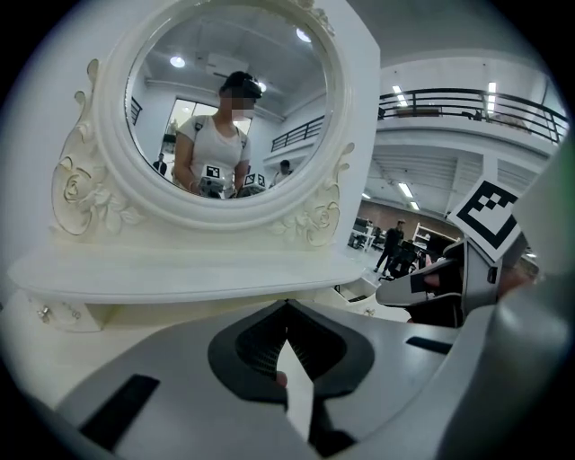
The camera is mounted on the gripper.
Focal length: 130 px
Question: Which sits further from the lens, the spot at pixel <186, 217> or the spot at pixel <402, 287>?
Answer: spot at pixel <186, 217>

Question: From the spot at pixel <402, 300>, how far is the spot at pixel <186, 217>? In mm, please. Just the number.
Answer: 309

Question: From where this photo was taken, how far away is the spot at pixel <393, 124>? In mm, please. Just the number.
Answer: 1543

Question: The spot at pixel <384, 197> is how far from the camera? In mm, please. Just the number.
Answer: 3880

